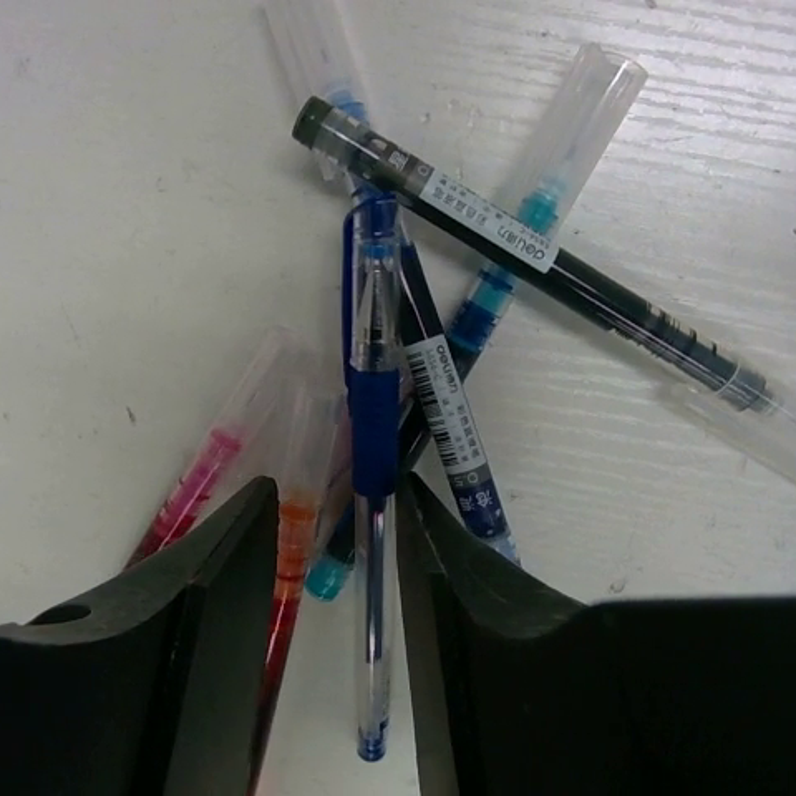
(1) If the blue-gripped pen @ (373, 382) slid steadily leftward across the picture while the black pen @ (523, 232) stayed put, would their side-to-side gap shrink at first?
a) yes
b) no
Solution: b
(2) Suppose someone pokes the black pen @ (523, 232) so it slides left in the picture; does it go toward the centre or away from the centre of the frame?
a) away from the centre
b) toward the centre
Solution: b
